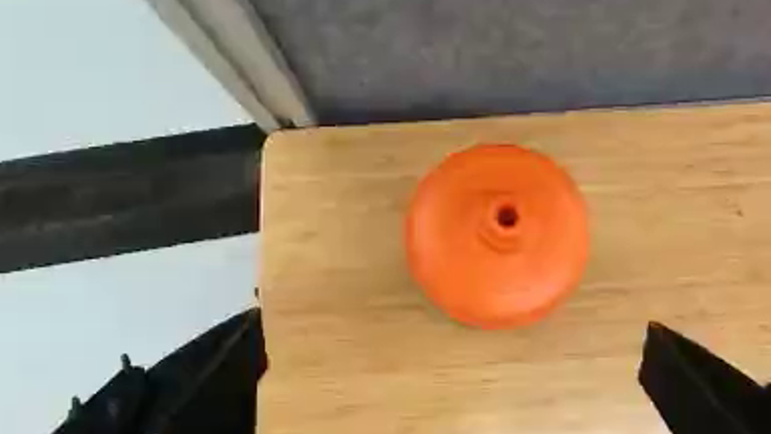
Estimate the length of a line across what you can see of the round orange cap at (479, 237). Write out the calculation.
True size ≈ 6.6 cm
Endpoints: (404, 237), (587, 237)
Apparent size = 587 - 404 = 183 px
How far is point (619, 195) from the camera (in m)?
0.381
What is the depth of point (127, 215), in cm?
105.8
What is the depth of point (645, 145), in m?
0.390
